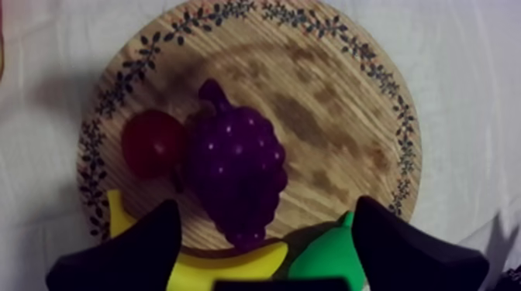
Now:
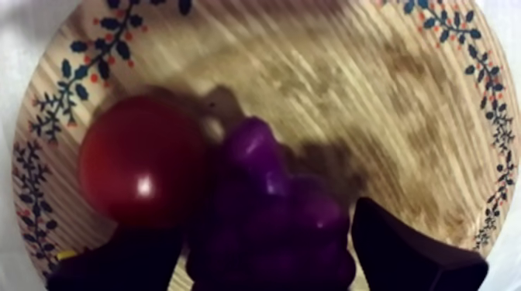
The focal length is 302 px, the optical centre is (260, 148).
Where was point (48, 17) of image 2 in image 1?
[104, 52]
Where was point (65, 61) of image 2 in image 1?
[119, 72]
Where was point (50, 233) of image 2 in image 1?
[100, 182]
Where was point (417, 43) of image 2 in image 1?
[304, 41]
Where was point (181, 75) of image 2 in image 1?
[183, 75]
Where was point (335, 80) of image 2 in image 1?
[261, 69]
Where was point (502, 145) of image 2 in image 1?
[390, 92]
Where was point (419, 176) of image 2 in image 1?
[332, 120]
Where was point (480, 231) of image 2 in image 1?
[400, 158]
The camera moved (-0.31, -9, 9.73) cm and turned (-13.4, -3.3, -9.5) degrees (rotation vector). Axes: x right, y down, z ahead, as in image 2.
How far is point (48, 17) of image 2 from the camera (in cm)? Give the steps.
In image 1: (104, 52)
Lens distortion: too large to triangulate
Estimated depth ≈ 10.3 cm
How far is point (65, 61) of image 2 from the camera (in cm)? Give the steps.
In image 1: (119, 72)
Lens distortion: too large to triangulate
Estimated depth ≈ 10.3 cm
